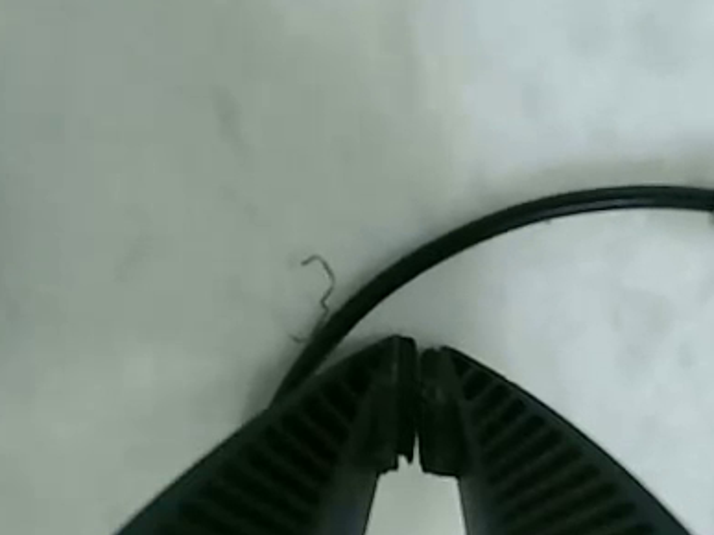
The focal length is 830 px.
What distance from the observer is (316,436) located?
0.10m

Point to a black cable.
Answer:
(467, 235)

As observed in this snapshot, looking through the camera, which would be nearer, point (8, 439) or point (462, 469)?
point (462, 469)

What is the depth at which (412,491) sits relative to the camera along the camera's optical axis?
0.430 feet

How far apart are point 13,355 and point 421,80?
0.07m

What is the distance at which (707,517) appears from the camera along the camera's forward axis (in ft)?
0.42

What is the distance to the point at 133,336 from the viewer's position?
0.425 feet

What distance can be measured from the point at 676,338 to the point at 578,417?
1.9 centimetres

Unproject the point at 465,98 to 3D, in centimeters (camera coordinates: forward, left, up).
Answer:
(11.3, -1.5, 2.3)

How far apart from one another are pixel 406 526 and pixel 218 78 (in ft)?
0.24

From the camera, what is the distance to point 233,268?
124 millimetres

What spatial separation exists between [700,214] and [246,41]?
68 millimetres

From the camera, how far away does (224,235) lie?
0.12m

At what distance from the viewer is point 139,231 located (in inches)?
4.91

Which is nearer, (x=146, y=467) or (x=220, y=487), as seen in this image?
(x=220, y=487)

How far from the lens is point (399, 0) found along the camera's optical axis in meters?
0.11

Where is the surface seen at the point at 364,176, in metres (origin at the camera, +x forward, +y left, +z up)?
(0.118, -0.001, 0.013)

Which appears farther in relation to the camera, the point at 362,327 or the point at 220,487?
the point at 362,327
